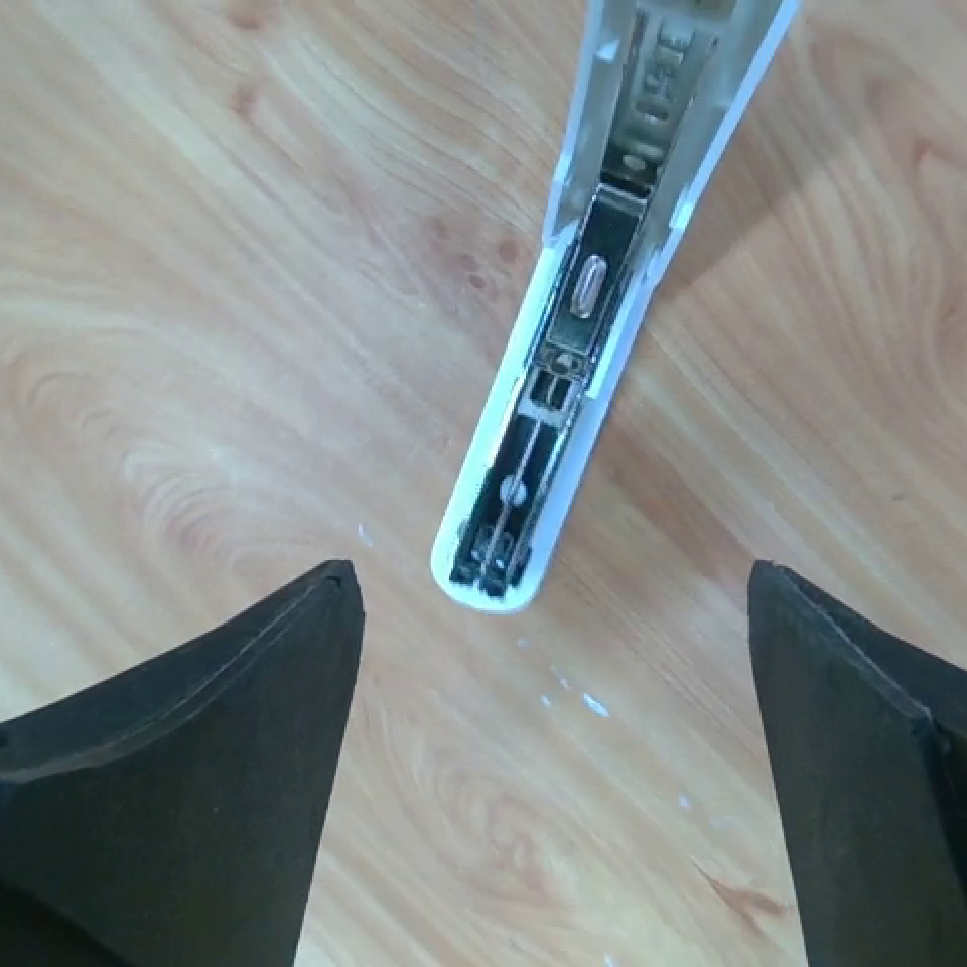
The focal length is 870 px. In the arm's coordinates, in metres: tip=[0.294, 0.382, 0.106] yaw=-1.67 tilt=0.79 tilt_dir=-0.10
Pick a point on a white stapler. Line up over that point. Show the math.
White stapler: at (673, 51)
Going straight down, the gripper lands at: (535, 523)
Error right in the image ≈ 0.025 m
Error up in the image ≈ 0.084 m
Image right, in the arm's axes = (cos(yaw), sin(yaw)) = (cos(-1.67), sin(-1.67)) = (-0.099, -0.995)
Image up, in the arm's axes = (-sin(yaw), cos(yaw)) = (0.995, -0.099)
Move = error right × image right + error up × image up = 0.025 × (-0.099, -0.995) + 0.084 × (0.995, -0.099) = (0.081, -0.033) m
New position = tip + move = (0.294, 0.382) + (0.081, -0.033) = (0.375, 0.349) m
Length of the move = √(0.081² + (-0.033)²) = 0.087 m
Already lined up (within 0.02 m)? 0.087 ≥ 0.02, so no
